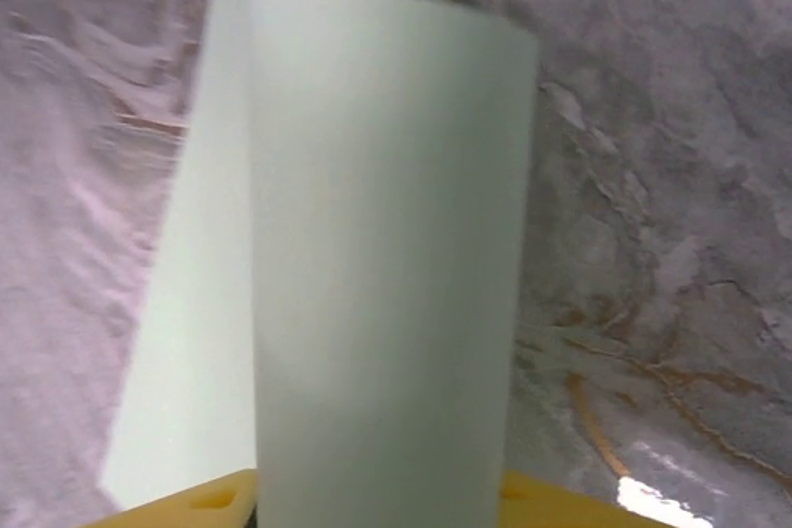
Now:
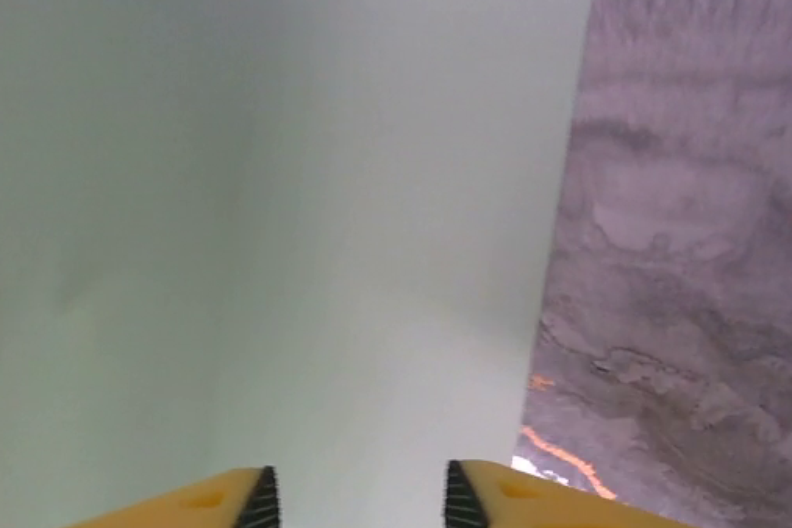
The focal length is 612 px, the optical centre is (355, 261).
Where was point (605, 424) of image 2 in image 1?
out of view
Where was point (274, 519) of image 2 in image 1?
on the gripper
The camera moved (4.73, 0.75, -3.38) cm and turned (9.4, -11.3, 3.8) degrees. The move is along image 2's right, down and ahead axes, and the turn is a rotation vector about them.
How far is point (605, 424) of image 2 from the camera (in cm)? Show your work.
Match in image 1: out of view, so can't triangulate
Depth: about 10.5 cm
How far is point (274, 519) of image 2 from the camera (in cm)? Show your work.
Match in image 1: it moves with the camera, so can't triangulate
Depth: about 9.6 cm
